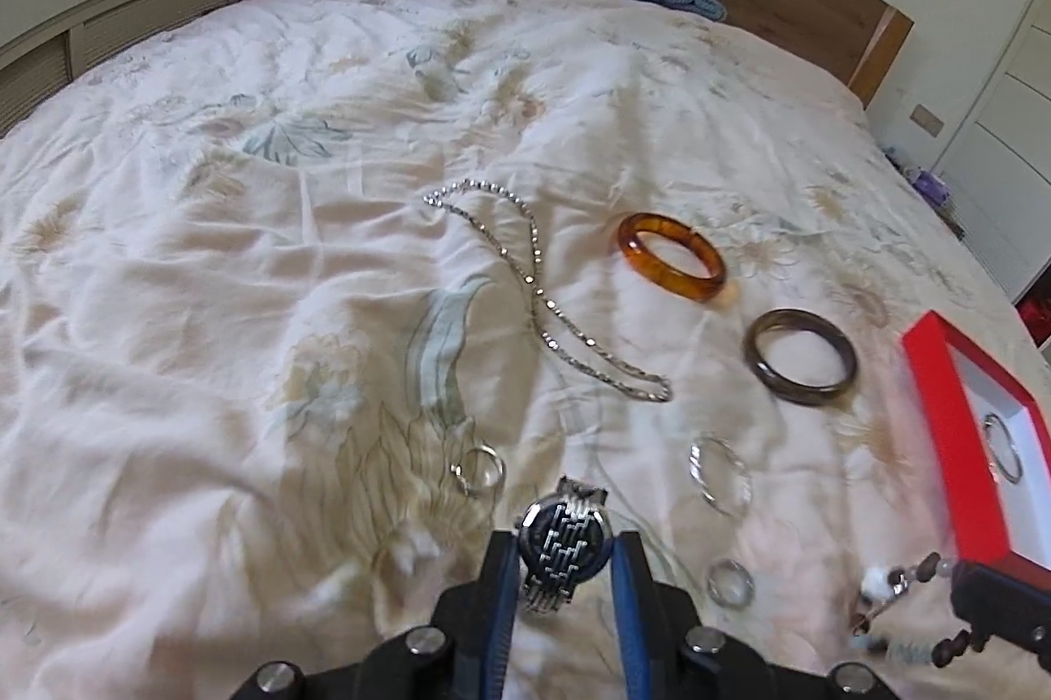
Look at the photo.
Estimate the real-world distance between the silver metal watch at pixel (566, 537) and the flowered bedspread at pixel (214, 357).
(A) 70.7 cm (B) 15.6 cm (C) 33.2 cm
B
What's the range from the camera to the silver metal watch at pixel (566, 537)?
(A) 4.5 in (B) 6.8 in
A
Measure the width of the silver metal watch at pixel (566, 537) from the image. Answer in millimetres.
22 mm
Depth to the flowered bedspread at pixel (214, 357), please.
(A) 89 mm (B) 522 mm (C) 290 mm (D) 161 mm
D
